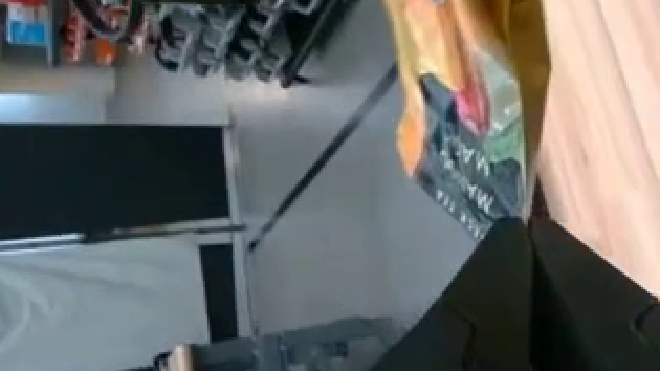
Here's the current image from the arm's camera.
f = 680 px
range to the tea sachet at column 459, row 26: 0.1 meters
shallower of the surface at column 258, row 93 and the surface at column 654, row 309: the surface at column 654, row 309
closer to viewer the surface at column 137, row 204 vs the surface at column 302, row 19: the surface at column 302, row 19
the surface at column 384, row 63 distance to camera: 2.9 meters
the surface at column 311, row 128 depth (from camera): 3.8 meters
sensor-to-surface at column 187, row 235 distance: 5.3 meters
